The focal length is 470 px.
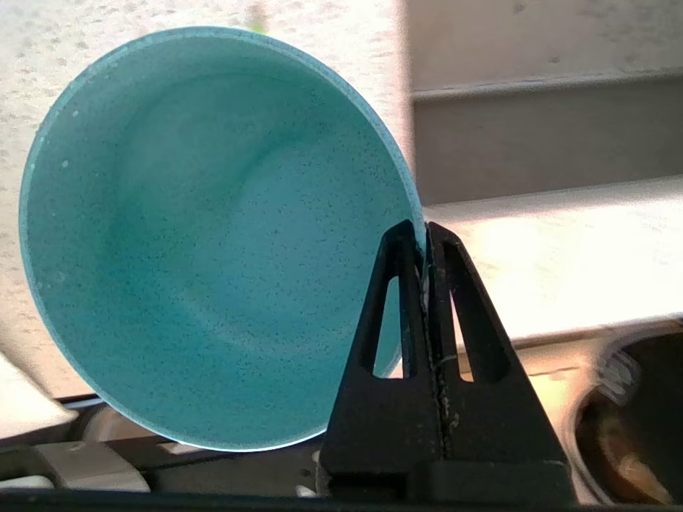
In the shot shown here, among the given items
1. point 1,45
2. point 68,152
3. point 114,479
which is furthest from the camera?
point 114,479

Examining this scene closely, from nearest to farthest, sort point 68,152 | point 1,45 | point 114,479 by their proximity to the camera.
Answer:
point 68,152
point 1,45
point 114,479

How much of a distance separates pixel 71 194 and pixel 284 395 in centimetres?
9.6

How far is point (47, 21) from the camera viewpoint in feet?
0.737

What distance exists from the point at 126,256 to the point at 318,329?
7.4cm

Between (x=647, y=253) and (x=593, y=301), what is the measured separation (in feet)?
0.151

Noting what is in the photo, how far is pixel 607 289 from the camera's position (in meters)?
0.301

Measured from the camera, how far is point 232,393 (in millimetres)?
166

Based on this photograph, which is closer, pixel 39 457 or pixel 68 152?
pixel 68 152

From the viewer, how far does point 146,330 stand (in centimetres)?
16.9

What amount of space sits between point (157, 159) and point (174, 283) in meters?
0.046

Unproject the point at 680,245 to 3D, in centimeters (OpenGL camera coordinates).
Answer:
(22.1, 0.7, -28.5)

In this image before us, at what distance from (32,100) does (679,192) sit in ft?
1.192

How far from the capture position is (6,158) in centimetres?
24.9

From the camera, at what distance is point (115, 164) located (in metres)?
0.163

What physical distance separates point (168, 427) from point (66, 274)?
5.9 centimetres

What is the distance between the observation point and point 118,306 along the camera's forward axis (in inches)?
6.53

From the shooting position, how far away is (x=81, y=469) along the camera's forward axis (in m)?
0.374

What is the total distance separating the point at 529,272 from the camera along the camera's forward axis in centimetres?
29.1

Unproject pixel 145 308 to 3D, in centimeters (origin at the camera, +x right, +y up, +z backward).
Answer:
(-7.0, -1.9, -17.3)

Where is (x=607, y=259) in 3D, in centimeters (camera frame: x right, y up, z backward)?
(17.3, -0.3, -28.9)

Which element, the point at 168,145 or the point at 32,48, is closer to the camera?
the point at 168,145
